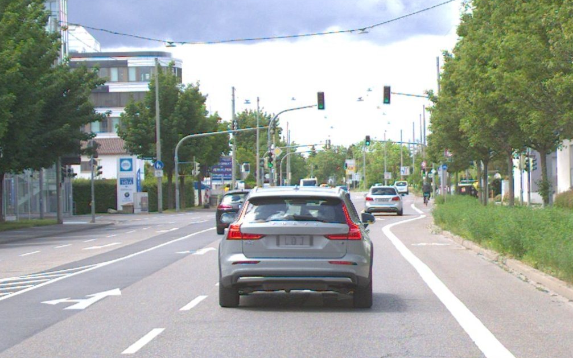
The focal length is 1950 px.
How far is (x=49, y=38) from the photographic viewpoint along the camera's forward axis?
78333 millimetres

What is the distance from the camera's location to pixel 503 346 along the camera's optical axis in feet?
57.4

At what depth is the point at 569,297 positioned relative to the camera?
24.8m

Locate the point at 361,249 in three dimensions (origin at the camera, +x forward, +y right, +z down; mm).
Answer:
(22308, 859, 802)

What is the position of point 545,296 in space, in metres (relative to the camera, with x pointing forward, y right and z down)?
(25.15, 3.35, 1.51)

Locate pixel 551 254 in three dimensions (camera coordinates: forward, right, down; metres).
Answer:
(32.58, 4.45, 1.25)

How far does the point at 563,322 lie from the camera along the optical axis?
67.5ft

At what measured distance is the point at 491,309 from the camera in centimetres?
2283

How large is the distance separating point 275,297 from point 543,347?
7.42 meters

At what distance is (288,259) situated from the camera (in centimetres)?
2220

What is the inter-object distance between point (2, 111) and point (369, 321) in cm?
5535

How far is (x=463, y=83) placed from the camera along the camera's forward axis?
59466 millimetres

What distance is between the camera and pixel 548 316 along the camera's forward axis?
2142 centimetres

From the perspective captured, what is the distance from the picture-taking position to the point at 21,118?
74.1 m
